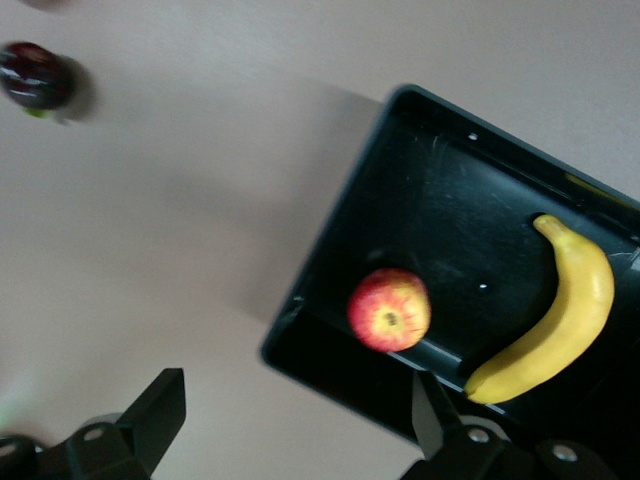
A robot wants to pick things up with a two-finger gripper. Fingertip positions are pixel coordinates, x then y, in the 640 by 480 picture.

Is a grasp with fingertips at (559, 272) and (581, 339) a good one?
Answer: No

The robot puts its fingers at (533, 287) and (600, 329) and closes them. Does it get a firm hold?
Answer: Yes

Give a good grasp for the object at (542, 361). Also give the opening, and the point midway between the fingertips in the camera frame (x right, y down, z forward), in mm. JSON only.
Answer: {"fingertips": [[533, 292], [608, 320]], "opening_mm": 70, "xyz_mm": [224, 56, 348]}

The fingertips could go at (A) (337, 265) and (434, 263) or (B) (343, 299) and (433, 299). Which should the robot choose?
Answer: B

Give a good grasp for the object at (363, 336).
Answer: [[339, 302], [437, 306]]

